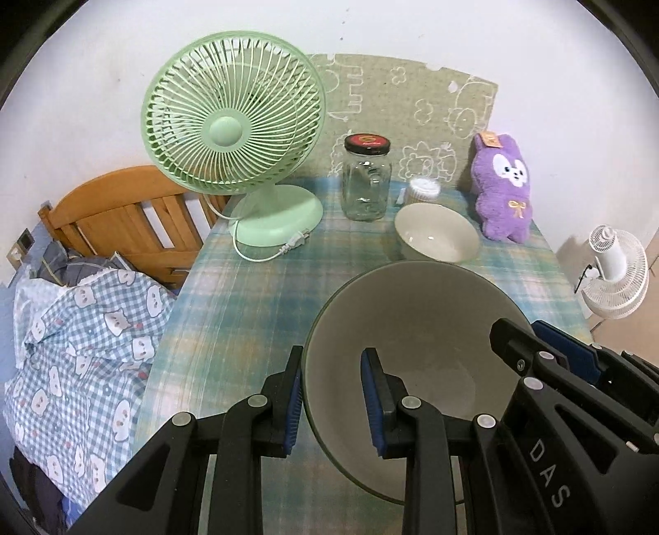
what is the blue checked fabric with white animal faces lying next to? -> It's next to the table, in front of the wooden slatted backrest.
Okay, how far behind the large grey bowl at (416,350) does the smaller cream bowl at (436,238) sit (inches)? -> Around 8.2 inches.
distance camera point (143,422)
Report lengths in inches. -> Around 8.6 inches.
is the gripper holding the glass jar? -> No, the jar is standing on the table away from the gripper.
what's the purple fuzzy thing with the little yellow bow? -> It's a plush toy with a white face.
